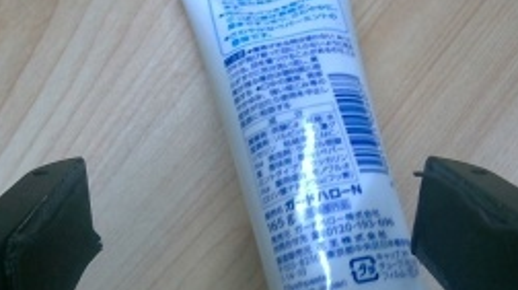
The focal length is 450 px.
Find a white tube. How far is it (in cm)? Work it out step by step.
Location: (313, 186)
Endpoints: (247, 204), (388, 169)
Apparent size = sqrt((388 - 247)^2 + (204 - 169)^2) = 145 px
Real size ≈ 3.9 cm
Distance = focal length * real size / apparent size = 450 * 3.9 / 145 = 12.1 cm
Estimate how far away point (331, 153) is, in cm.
11.6
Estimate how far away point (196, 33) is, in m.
0.151
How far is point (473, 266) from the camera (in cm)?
8.0
